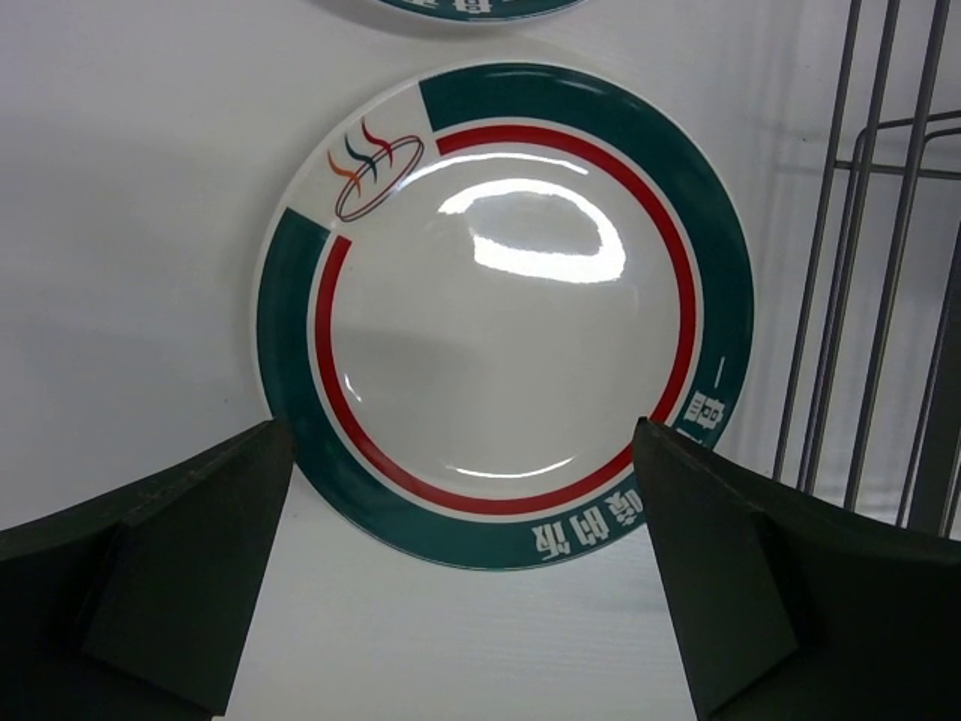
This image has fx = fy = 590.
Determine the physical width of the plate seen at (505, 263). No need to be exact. Approximately 0.20 m.
